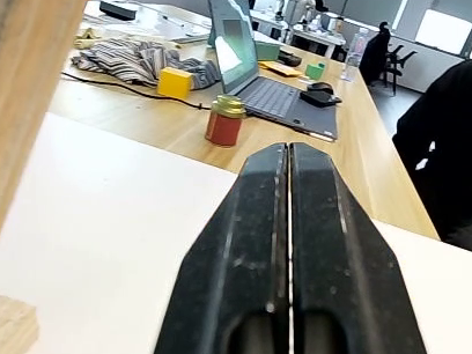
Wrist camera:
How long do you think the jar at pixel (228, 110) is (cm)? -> I make the jar at pixel (228, 110) about 7.8 centimeters.
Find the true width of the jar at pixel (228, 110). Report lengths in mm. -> Something like 48 millimeters.
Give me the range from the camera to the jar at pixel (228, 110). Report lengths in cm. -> 53.8 centimeters from the camera.
